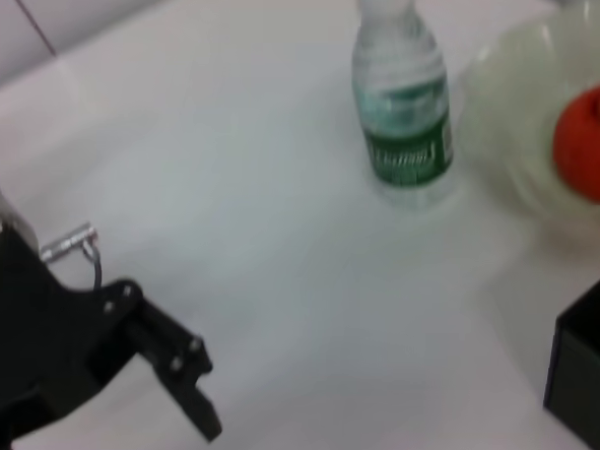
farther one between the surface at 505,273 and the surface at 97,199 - the surface at 97,199
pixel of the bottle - 403,109
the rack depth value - not in frame
